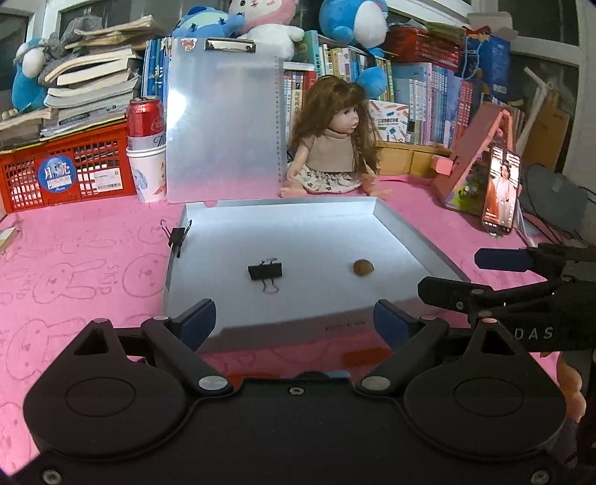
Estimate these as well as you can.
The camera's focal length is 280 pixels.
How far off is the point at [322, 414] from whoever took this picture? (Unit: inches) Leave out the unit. 2.0
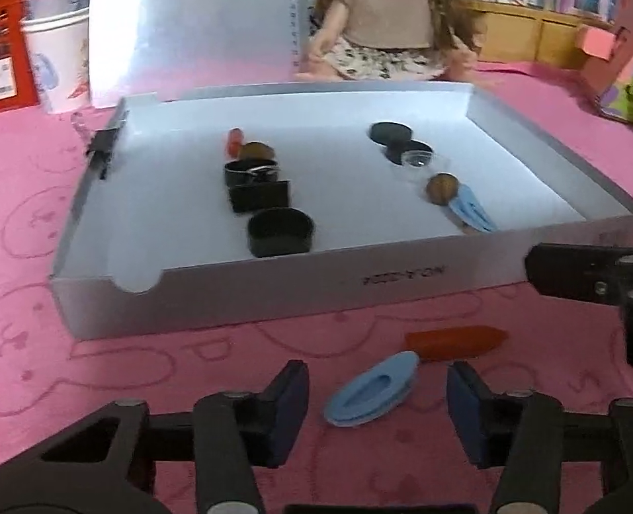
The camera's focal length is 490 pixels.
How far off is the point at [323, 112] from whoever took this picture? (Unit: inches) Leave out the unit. 15.3
